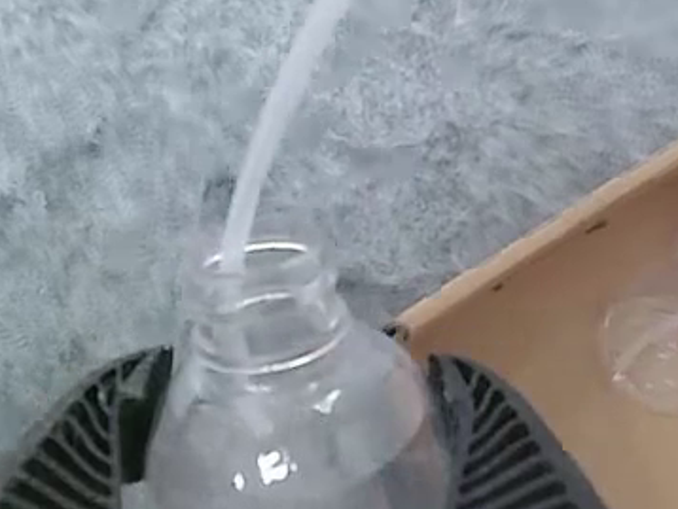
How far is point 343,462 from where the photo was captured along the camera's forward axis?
11.8 cm

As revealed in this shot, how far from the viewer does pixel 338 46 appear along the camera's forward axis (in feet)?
0.95

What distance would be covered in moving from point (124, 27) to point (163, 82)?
2.3cm

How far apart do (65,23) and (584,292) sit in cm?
18.9

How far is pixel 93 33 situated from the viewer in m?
0.27

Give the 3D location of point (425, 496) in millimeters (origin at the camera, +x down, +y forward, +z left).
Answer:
(34, 120, -12)

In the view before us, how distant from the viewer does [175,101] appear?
10.63 inches

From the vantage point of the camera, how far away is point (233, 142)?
0.884 ft

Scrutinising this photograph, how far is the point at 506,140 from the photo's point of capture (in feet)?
0.94

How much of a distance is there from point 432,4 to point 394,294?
0.11 meters

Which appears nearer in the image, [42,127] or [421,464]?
[421,464]

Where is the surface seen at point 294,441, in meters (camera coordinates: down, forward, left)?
(0.026, 0.118, 0.006)

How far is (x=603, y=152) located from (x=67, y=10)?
184 millimetres

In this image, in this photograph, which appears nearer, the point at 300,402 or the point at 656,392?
the point at 300,402

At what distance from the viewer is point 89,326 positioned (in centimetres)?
24.5

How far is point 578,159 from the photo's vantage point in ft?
0.95

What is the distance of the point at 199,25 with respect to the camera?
281 millimetres

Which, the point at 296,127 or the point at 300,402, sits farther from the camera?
the point at 296,127

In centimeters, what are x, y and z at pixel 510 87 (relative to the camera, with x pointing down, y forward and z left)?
(-5.8, 29.6, -5.9)

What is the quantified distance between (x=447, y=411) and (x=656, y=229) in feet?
0.64

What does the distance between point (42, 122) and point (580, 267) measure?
6.97 inches
